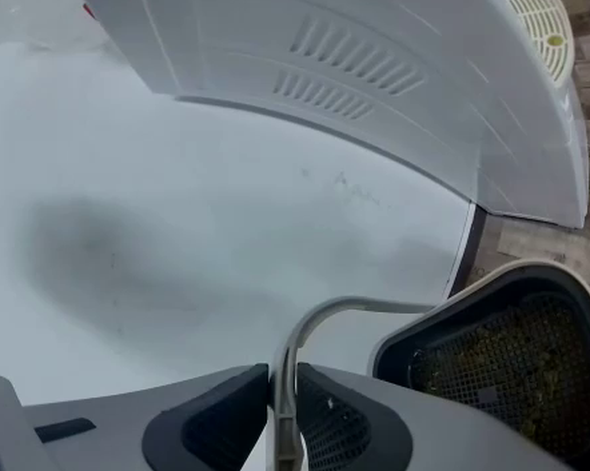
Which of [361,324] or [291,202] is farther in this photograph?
[361,324]

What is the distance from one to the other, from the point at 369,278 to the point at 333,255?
92 millimetres

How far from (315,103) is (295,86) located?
3.9cm

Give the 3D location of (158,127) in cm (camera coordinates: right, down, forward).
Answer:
(-19.9, -17.0, 25.5)

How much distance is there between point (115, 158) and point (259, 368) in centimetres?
35.9

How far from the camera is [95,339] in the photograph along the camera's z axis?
263 millimetres

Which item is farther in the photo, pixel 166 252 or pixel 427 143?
pixel 166 252

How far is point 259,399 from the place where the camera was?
0.270 feet

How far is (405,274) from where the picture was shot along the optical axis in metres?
0.391

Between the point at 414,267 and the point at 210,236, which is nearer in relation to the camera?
the point at 210,236

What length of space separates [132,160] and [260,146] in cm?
19.8

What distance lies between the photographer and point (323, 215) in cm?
33.3

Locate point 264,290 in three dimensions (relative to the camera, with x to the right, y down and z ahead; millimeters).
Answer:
(-50, 92, 330)

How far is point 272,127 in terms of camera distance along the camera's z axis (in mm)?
293

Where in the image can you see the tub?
[517, 362]

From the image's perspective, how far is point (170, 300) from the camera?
0.294 m

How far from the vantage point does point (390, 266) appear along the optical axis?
1.241 feet

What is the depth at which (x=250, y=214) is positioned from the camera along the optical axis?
30.6cm
